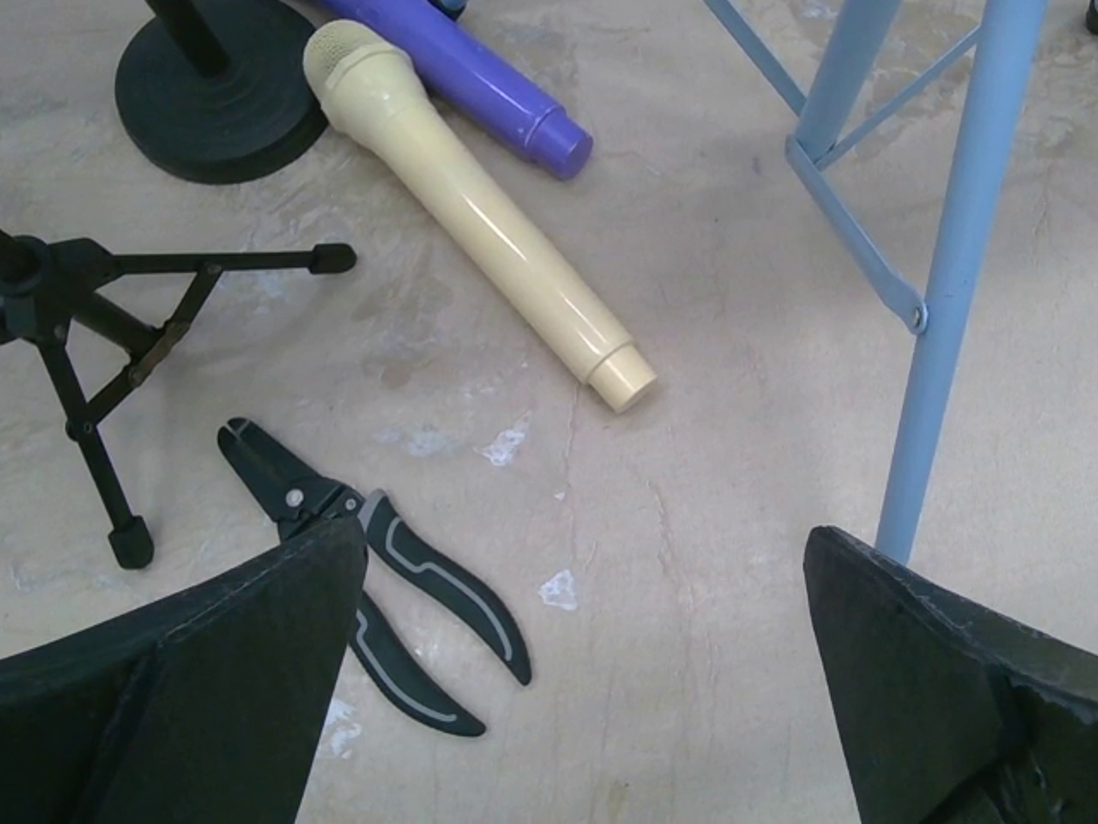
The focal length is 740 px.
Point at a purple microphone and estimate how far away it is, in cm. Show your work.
Position in the image: (472, 78)
Opposite edges: (443, 96), (483, 45)
Size in pixels = sqrt((483 - 443)^2 + (96 - 45)^2) = 65 px
Real size: about 3.2 cm
Depth = focal length * real size / size in pixels = 740 * 3.2 / 65 = 36.4 cm
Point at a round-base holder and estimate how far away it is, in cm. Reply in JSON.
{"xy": [229, 124], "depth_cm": 36.7}
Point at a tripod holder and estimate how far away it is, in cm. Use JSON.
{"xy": [36, 299], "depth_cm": 25.9}
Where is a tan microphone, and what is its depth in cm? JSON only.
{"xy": [366, 84], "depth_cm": 34.3}
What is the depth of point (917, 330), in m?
0.225
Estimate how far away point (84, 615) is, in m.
0.317
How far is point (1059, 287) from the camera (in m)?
0.367
